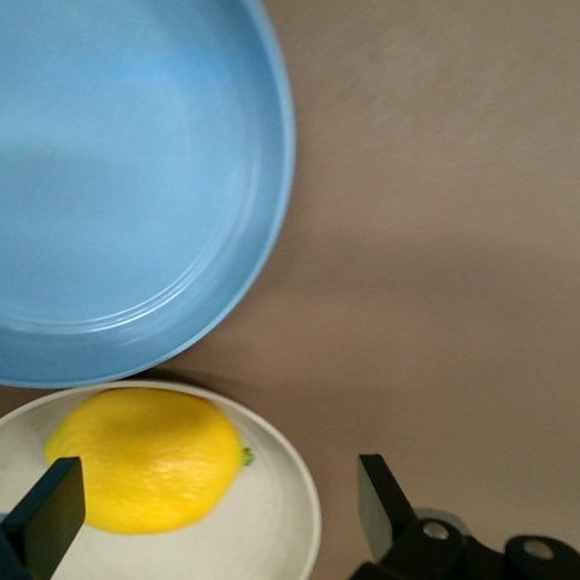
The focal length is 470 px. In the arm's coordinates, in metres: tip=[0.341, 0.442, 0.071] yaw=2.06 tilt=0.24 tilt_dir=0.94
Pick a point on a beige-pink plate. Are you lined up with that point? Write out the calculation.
Beige-pink plate: pixel (280, 533)
Where the gripper would land: (213, 358)
Offset right in the image ≈ 0.032 m
Offset up in the image ≈ -0.097 m
Image right, in the arm's axes = (cos(yaw), sin(yaw)) = (cos(2.06), sin(2.06)) = (-0.470, 0.883)
Image up, in the arm's axes = (-sin(yaw), cos(yaw)) = (-0.883, -0.470)
Move = offset right × image right + offset up × image up = 0.032 × (-0.470, 0.883) + (-0.097) × (-0.883, -0.470) = (0.071, 0.074) m
Target = tip + move = (0.341, 0.442) + (0.071, 0.074) = (0.412, 0.516) m
Length of the move = √(0.071² + 0.074²) = 0.103 m
Lined up (within 0.02 m)? 0.103 ≥ 0.02, so no
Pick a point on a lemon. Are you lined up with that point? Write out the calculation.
Lemon: pixel (148, 459)
Where the gripper would land: (213, 358)
Offset right in the image ≈ -0.031 m
Offset up in the image ≈ -0.026 m
Image right, in the arm's axes = (cos(yaw), sin(yaw)) = (cos(2.06), sin(2.06)) = (-0.470, 0.883)
Image up, in the arm's axes = (-sin(yaw), cos(yaw)) = (-0.883, -0.470)
Move = offset right × image right + offset up × image up = -0.031 × (-0.470, 0.883) + (-0.026) × (-0.883, -0.470) = (0.038, -0.015) m
Target = tip + move = (0.341, 0.442) + (0.038, -0.015) = (0.379, 0.427) m
Length of the move = √(0.038² + (-0.015)²) = 0.041 m
Lined up (within 0.02 m)? 0.041 ≥ 0.02, so no
